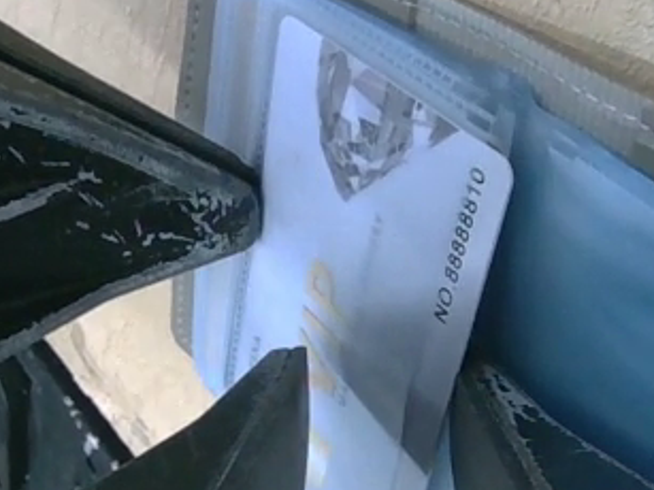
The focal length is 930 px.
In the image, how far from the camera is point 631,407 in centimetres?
12.3

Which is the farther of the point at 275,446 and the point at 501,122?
the point at 501,122

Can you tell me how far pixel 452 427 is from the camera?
140 millimetres

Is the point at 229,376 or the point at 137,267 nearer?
the point at 137,267

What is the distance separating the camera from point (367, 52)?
13.9 centimetres

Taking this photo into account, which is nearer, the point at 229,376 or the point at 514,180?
the point at 514,180

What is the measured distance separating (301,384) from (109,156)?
0.046m

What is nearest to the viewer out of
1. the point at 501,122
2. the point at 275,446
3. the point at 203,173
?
the point at 275,446

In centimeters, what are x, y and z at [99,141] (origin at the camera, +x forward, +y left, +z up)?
(13.9, 3.3, 1.5)

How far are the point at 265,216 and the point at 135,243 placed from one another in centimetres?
2.5

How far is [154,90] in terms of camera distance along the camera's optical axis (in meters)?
0.210

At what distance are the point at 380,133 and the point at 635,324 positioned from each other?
47 millimetres

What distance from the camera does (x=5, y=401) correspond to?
32.1 cm

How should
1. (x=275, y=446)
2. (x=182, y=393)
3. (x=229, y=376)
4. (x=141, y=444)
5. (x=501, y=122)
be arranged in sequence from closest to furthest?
(x=275, y=446) → (x=501, y=122) → (x=229, y=376) → (x=182, y=393) → (x=141, y=444)

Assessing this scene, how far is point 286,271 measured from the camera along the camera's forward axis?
0.167 m

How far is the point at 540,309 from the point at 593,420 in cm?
1.7

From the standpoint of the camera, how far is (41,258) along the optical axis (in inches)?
5.84

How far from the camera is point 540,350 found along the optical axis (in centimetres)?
13.5

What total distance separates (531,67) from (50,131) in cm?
6.8

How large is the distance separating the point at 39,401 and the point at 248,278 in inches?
6.80

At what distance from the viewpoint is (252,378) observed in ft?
0.413

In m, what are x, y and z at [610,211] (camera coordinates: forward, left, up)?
(0.119, -0.037, 0.004)

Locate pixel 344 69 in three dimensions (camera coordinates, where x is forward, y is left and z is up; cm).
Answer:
(14.3, -0.3, 2.7)
